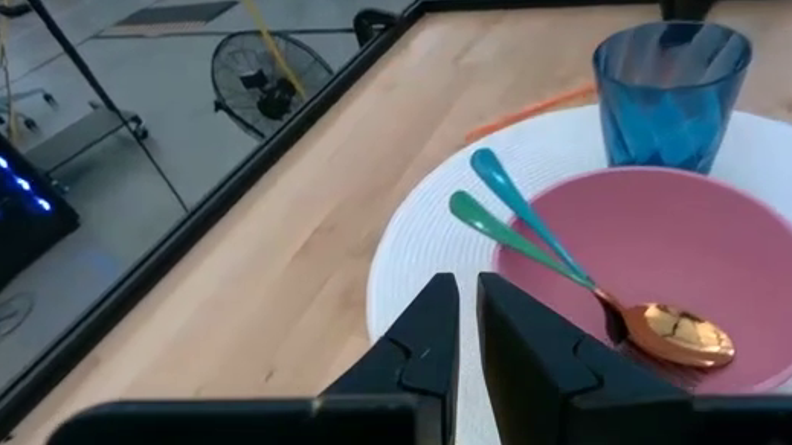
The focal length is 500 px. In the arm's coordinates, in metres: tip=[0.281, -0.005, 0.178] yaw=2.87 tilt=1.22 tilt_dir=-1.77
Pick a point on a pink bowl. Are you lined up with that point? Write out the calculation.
Pink bowl: at (678, 243)
Where the gripper would land if it went straight down: below the image
Offset right in the image ≈ 0.118 m
Offset up in the image ≈ 0.134 m
Image right, in the arm's axes = (cos(yaw), sin(yaw)) = (cos(2.87), sin(2.87)) = (-0.963, 0.268)
Image up, in the arm's axes = (-sin(yaw), cos(yaw)) = (-0.268, -0.963)
Move = offset right · image right + offset up · image up = 0.118 · (-0.963, 0.268) + 0.134 · (-0.268, -0.963) = (-0.150, -0.097) m
Goal = tip + move = (0.281, -0.005) + (-0.150, -0.097) = (0.131, -0.102) m
Length of the move = √((-0.150)² + (-0.097)²) = 0.179 m
Lined up (within 0.02 m)? 0.179 ≥ 0.02, so no
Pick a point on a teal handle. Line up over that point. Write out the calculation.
Teal handle: at (467, 211)
Where the gripper would land if it went straight down: below the image
Offset right in the image ≈ 0.000 m
Offset up in the image ≈ 0.134 m
Image right, in the arm's axes = (cos(yaw), sin(yaw)) = (cos(2.87), sin(2.87)) = (-0.963, 0.268)
Image up, in the arm's axes = (-sin(yaw), cos(yaw)) = (-0.268, -0.963)
Move = offset right · image right + offset up · image up = 0.000 · (-0.963, 0.268) + 0.134 · (-0.268, -0.963) = (-0.036, -0.129) m
Goal = tip + move = (0.281, -0.005) + (-0.036, -0.129) = (0.245, -0.134) m
Length of the move = √((-0.036)² + (-0.129)²) = 0.134 m
Lined up already (within 0.02 m)? 0.134 ≥ 0.02, so no
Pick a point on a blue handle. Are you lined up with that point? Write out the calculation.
Blue handle: at (484, 162)
Where the gripper would land if it went straight down: below the image
Offset right in the image ≈ 0.013 m
Offset up in the image ≈ 0.165 m
Image right, in the arm's axes = (cos(yaw), sin(yaw)) = (cos(2.87), sin(2.87)) = (-0.963, 0.268)
Image up, in the arm's axes = (-sin(yaw), cos(yaw)) = (-0.268, -0.963)
Move = offset right · image right + offset up · image up = 0.013 · (-0.963, 0.268) + 0.165 · (-0.268, -0.963) = (-0.057, -0.155) m
Goal = tip + move = (0.281, -0.005) + (-0.057, -0.155) = (0.224, -0.160) m
Length of the move = √((-0.057)² + (-0.155)²) = 0.165 m
Lined up (within 0.02 m)? 0.165 ≥ 0.02, so no
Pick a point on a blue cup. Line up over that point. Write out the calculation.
Blue cup: at (672, 66)
Where the gripper would land if it went straight down: below the image
Offset right in the image ≈ 0.148 m
Offset up in the image ≈ 0.243 m
Image right, in the arm's axes = (cos(yaw), sin(yaw)) = (cos(2.87), sin(2.87)) = (-0.963, 0.268)
Image up, in the arm's axes = (-sin(yaw), cos(yaw)) = (-0.268, -0.963)
Move = offset right · image right + offset up · image up = 0.148 · (-0.963, 0.268) + 0.243 · (-0.268, -0.963) = (-0.208, -0.194) m
Goal = tip + move = (0.281, -0.005) + (-0.208, -0.194) = (0.073, -0.199) m
Length of the move = √((-0.208)² + (-0.194)²) = 0.284 m
Lined up already (within 0.02 m)? 0.284 ≥ 0.02, so no
